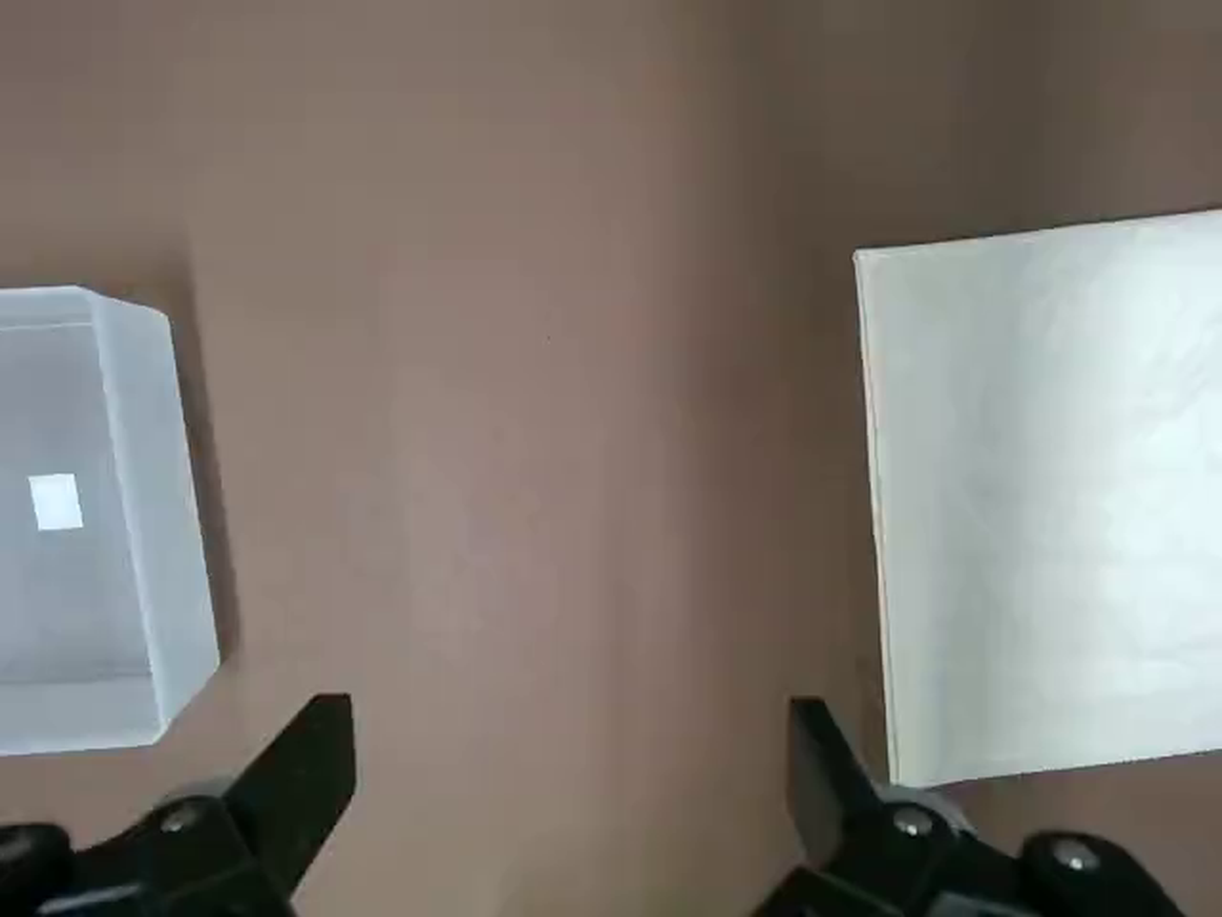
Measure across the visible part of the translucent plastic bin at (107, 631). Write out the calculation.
Actual size ≈ 31.4 cm
Edge pixels: (109, 298), (109, 746)
Apparent size = 746 − 298 = 448 px
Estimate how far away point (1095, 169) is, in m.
0.586
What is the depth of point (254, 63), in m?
0.556
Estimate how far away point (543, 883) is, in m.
0.662
